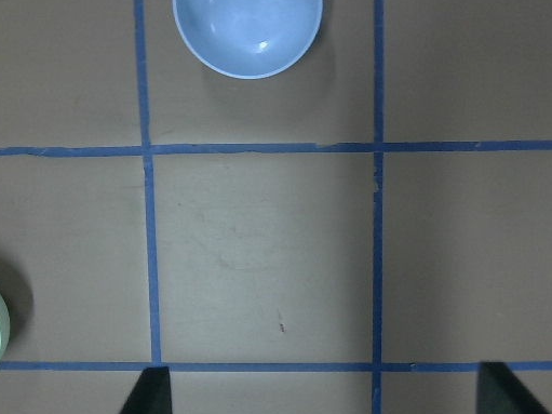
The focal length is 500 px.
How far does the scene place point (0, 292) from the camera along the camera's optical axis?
1.816ft

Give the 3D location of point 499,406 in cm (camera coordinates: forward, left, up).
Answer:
(13.0, -5.8, -5.2)

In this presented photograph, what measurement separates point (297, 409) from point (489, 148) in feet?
1.148

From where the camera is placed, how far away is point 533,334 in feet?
1.778

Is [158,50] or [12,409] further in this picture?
[12,409]

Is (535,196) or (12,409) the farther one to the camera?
(12,409)

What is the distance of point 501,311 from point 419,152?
194 millimetres

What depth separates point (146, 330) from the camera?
55.5cm

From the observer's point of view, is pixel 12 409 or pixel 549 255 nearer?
pixel 549 255

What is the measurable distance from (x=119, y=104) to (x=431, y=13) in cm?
33.2

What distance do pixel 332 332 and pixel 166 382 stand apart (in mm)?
424

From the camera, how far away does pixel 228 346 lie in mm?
555

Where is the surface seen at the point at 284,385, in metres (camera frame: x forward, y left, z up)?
(0.559, -0.010, -0.197)

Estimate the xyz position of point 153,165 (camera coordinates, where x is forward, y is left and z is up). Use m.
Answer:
(0.529, 0.129, 0.043)

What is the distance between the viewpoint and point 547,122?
509 millimetres

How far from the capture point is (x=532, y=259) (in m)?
0.530

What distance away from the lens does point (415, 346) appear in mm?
548

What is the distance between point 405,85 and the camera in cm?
50.9

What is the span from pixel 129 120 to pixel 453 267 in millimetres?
376

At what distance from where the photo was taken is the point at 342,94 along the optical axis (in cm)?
51.2

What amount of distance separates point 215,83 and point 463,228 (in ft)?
0.988
